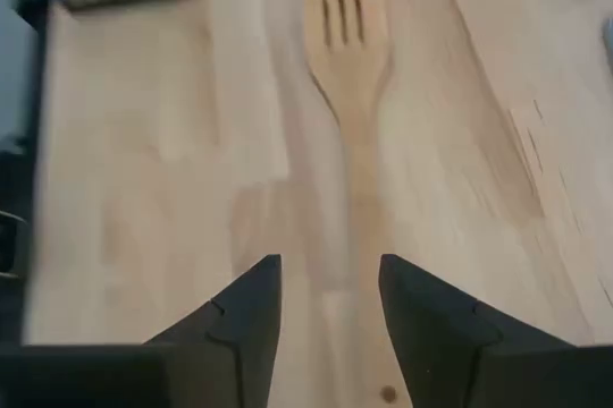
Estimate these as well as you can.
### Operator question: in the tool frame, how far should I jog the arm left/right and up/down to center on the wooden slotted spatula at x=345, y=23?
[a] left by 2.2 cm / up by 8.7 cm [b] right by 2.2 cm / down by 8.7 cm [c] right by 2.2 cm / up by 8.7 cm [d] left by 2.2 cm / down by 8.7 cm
c

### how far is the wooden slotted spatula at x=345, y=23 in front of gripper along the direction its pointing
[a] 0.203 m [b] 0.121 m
a

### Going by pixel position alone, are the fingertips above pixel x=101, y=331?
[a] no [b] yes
b

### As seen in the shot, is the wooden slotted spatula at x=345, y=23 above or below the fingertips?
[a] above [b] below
a

